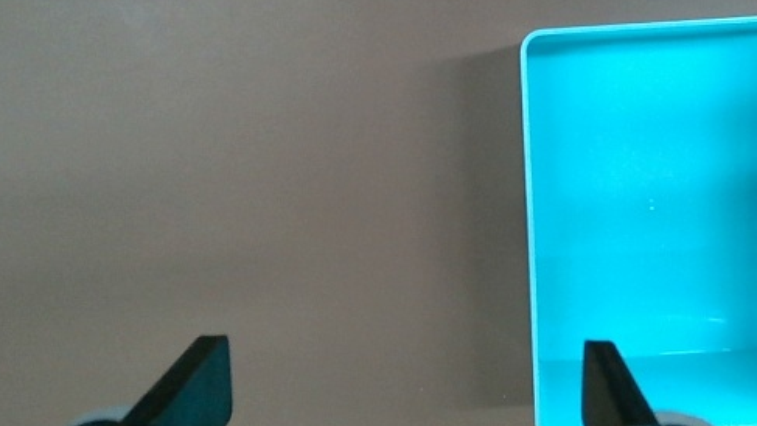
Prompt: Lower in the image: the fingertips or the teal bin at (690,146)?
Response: In the image, the fingertips appear lower than the teal bin at (690,146).

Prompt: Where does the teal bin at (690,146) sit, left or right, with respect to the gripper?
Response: I'd say right.

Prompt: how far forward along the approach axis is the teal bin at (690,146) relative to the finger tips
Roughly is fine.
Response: It's 14 in.

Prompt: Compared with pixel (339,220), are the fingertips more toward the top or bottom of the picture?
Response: The fingertips are nearer the bottom of the picture than pixel (339,220).

